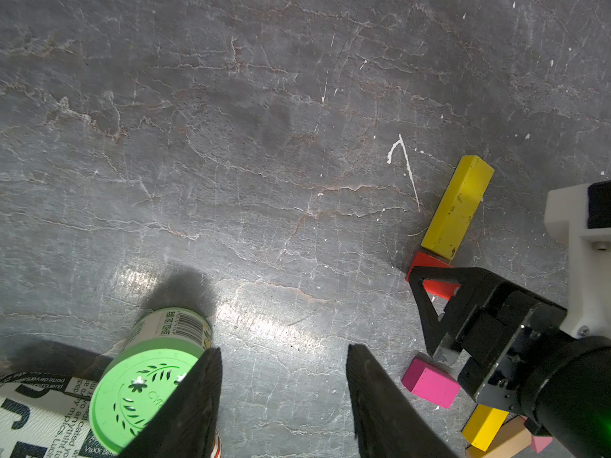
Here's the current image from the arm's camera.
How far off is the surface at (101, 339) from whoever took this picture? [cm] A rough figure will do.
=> 17 cm
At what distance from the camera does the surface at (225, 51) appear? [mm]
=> 166 mm
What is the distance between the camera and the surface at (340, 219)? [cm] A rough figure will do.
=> 22 cm
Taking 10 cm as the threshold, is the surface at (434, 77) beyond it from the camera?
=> yes
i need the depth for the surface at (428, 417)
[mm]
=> 304 mm
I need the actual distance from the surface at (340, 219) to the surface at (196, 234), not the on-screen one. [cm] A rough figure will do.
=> 12 cm
